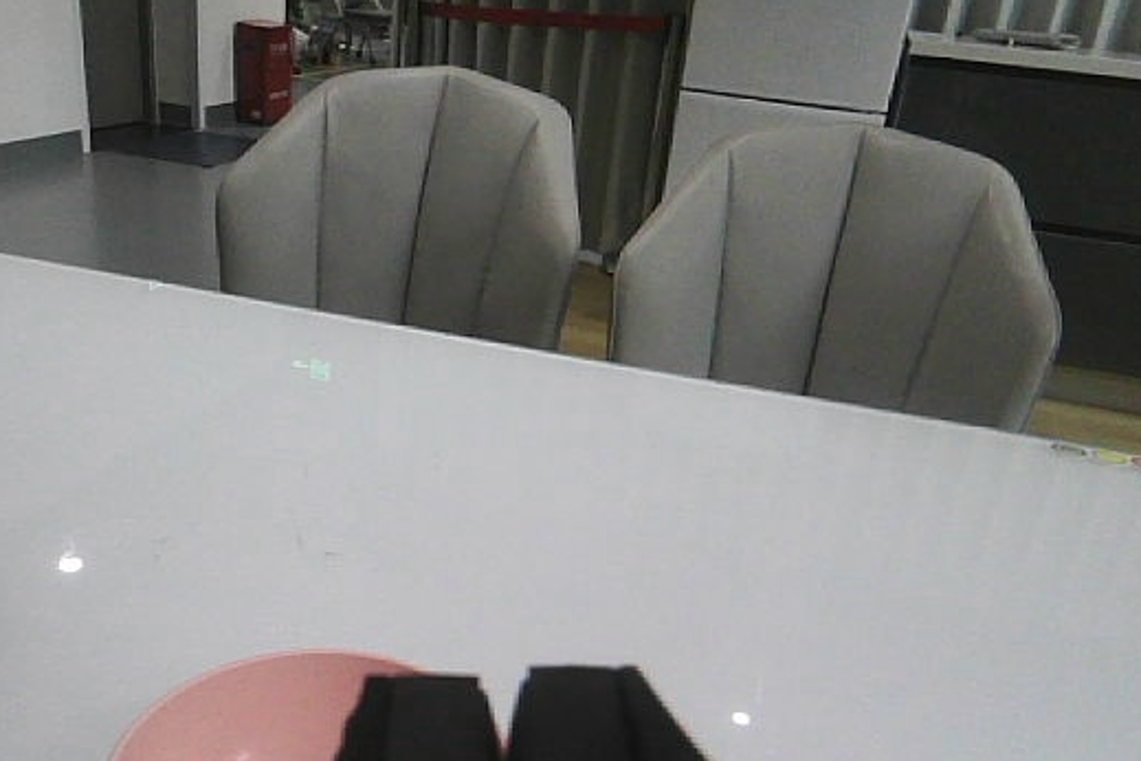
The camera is 30.9 cm above the table.
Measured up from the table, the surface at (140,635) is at 0.0 cm.
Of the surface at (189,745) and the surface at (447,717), the surface at (189,745) is lower.
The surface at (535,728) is 24.7 cm above the table.
